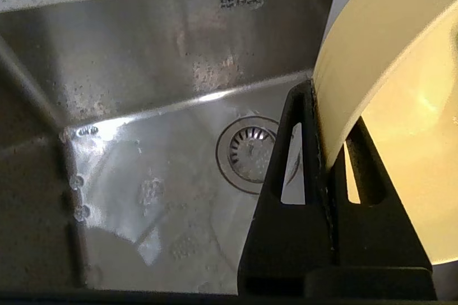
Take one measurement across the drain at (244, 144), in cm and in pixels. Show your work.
True span: about 10.6 cm
Endpoints: (233, 185), (253, 116)
Apparent span = sqrt((253 - 233)^2 + (185 - 116)^2) = 72 px
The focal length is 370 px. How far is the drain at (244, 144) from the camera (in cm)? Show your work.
Depth = focal length * true span / apparent span = 370 * 10.6 / 72 = 54.5 cm
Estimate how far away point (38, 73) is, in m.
0.384
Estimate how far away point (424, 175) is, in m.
0.168
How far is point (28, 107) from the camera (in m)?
0.385
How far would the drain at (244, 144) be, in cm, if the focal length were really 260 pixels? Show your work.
Depth = focal length * true span / apparent span = 260 * 10.6 / 72 = 38.3 cm
